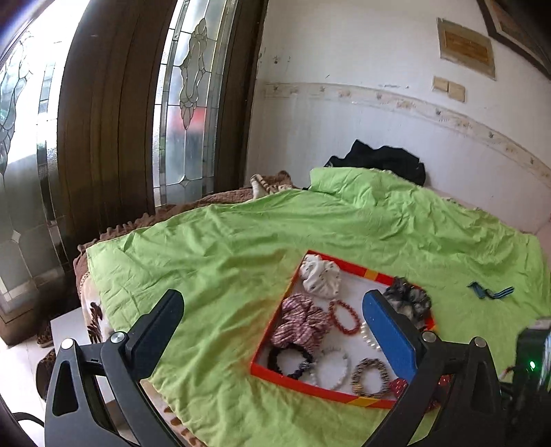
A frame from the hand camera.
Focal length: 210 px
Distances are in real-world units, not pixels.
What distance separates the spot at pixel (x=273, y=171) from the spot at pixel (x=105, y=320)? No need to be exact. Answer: They're about 1.13m apart.
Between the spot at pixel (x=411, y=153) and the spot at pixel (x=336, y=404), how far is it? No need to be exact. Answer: Around 0.98m.
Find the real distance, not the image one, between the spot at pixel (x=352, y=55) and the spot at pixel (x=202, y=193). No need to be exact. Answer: I get 1.09m.
